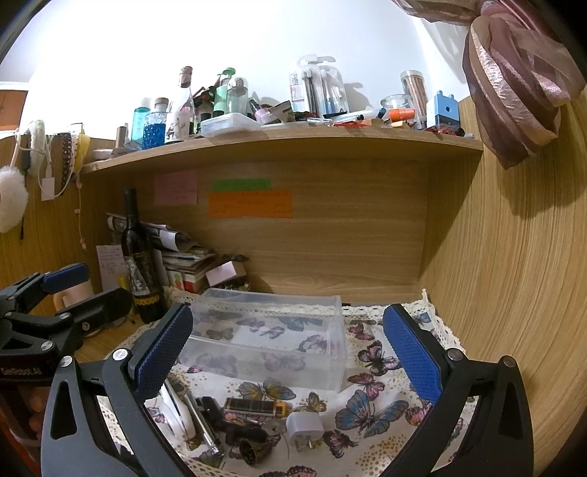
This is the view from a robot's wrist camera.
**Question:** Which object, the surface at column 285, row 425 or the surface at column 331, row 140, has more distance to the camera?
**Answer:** surface at column 331, row 140

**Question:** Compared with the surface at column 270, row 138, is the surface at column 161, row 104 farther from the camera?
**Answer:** Yes

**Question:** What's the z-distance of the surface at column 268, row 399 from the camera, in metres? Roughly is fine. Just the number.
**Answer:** 0.25

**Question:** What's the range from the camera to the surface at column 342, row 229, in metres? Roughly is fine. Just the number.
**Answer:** 0.50

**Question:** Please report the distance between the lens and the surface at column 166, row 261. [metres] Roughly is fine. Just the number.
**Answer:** 0.44

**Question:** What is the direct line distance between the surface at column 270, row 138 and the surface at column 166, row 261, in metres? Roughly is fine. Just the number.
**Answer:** 0.35

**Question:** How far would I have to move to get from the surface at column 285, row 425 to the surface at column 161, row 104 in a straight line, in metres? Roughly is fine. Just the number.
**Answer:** 0.56

